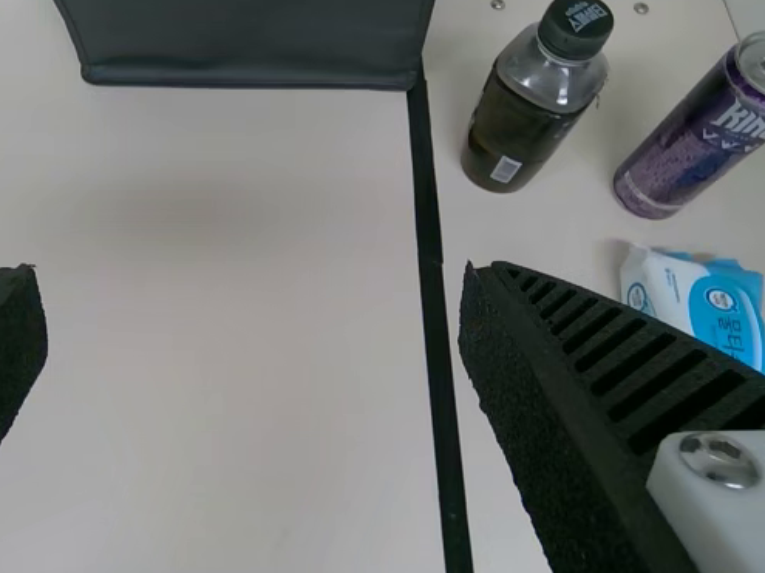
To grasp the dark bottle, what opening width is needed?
2.7 inches
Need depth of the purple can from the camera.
15.6 inches
